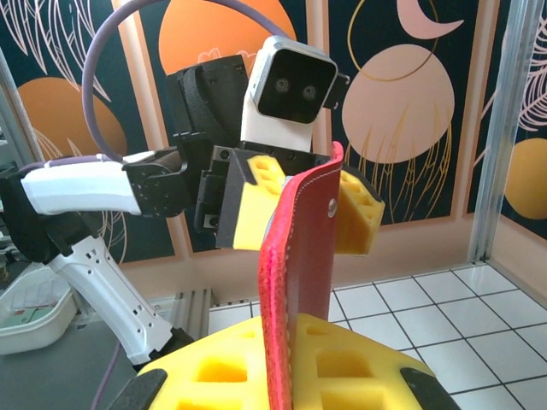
> Let me check the distance from the surface at (448, 132) to the surface at (246, 79).
Estimated: 649 mm.
> Between the surface at (448, 132) and the surface at (136, 21), which is at greater depth?
That would be the surface at (448, 132).
> Let me know the depth of the surface at (246, 79).
Looks like 284 mm.
> Which has the larger distance to the camera, the surface at (166, 43) or the surface at (490, 152)?
The surface at (490, 152) sits farther back.
> Determine whether the surface at (207, 46) is positioned farther from the camera than the surface at (165, 154).
yes
> The surface at (165, 154) to the surface at (136, 21), how far?
About 408 mm apart.
> The surface at (166, 43) from the surface at (490, 152), distance?
Close to 753 mm.
